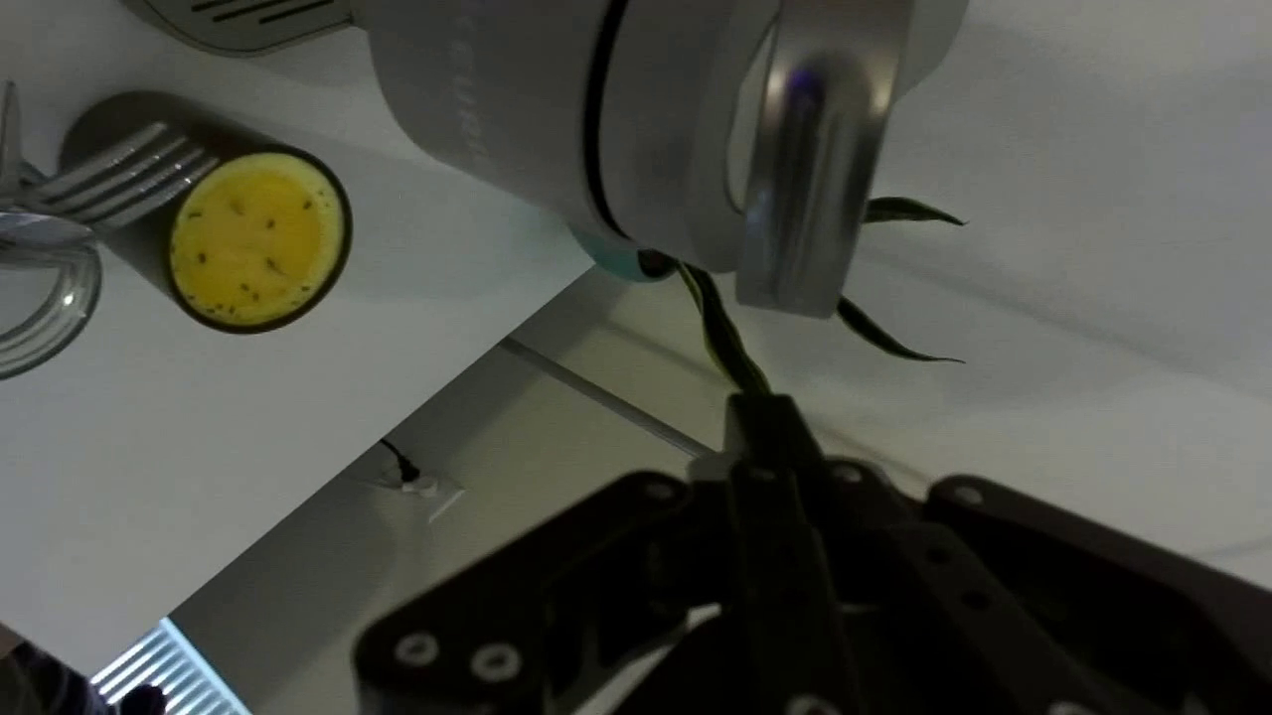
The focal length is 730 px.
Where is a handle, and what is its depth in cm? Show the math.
Position in the image: (837, 36)
Edge pixels: (757, 136), (875, 161)
Span in the image = sqrt((875 - 757)**2 + (161 - 136)**2) = 121 px
Physical span ~ 2.6 cm
Distance from the camera = focal length * physical span / span in the image = 730 * 2.6 / 121 = 15.7 cm
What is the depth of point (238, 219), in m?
0.329
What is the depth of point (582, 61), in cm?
18.5
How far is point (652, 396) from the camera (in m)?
1.308
